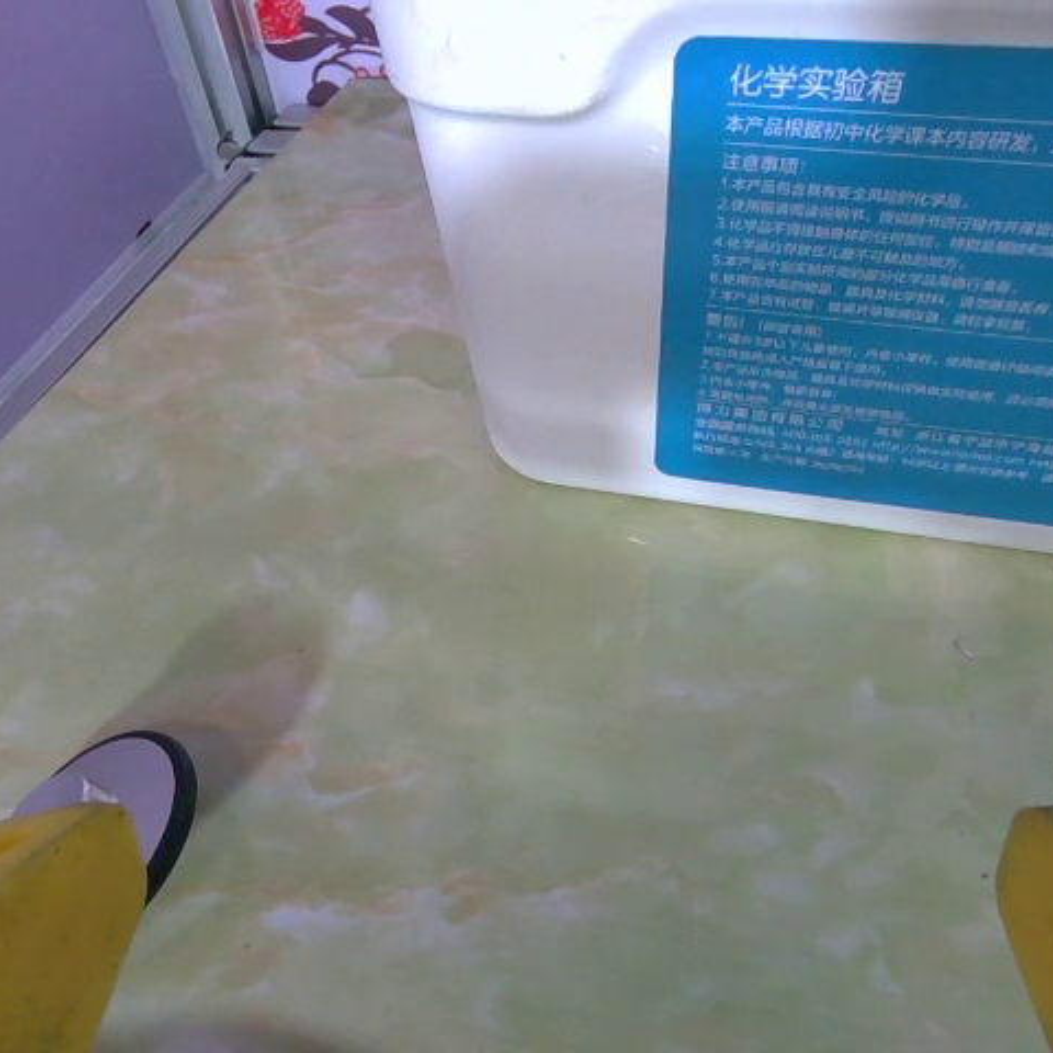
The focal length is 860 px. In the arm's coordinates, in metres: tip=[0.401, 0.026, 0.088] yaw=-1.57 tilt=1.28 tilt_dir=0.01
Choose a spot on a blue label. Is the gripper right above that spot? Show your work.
Blue label: pixel (964, 242)
Going straight down, the gripper lands at: (578, 996)
Offset right in the image ≈ 0.067 m
Offset up in the image ≈ 0.094 m
Image right, in the arm's axes = (cos(yaw), sin(yaw)) = (cos(-1.57), sin(-1.57)) = (0.001, -1.000)
Image up, in the arm's axes = (-sin(yaw), cos(yaw)) = (1.000, 0.001)
Move = offset right · image right + offset up · image up = 0.067 · (0.001, -1.000) + 0.094 · (1.000, 0.001) = (0.094, -0.067) m
New position = tip + move = (0.401, 0.026) + (0.094, -0.067) = (0.495, -0.041) m
Length of the move = √(0.094² + (-0.067)²) = 0.115 m
Lined up (within 0.02 m)? 0.115 ≥ 0.02, so no
